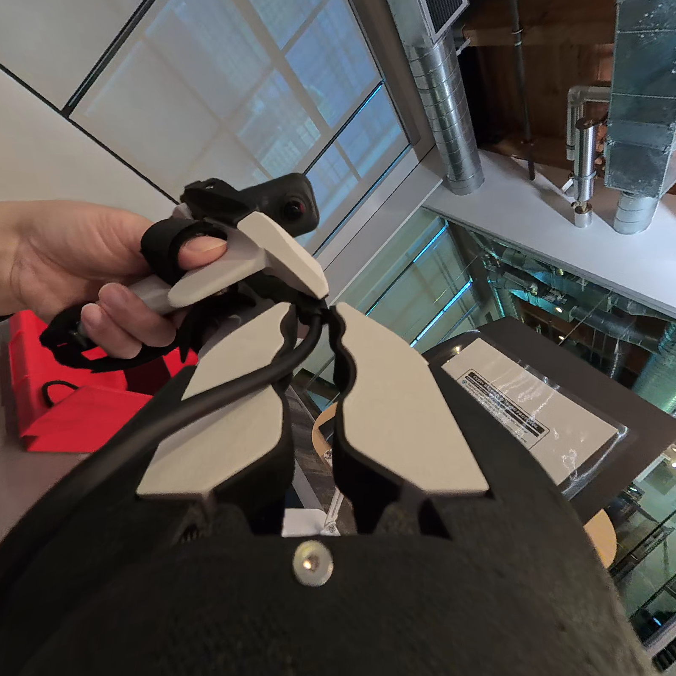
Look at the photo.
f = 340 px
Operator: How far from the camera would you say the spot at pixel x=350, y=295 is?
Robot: 3.91 meters
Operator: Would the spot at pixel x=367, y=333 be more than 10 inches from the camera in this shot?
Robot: no
